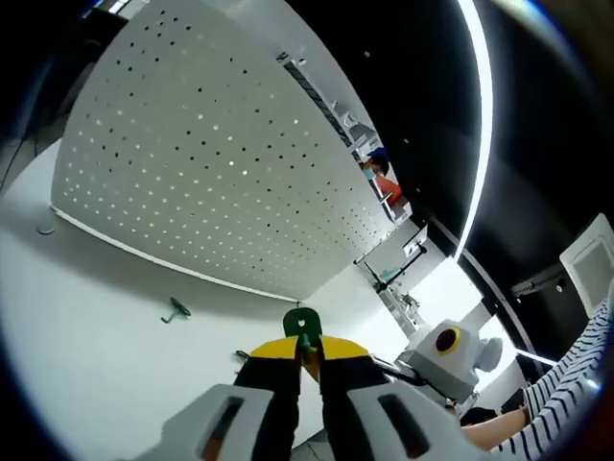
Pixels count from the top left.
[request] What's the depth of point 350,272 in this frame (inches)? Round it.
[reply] 64 inches.
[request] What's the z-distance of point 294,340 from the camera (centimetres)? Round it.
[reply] 10 centimetres.
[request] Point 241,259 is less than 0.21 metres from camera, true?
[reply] No.
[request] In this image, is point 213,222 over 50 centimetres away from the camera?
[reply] No.
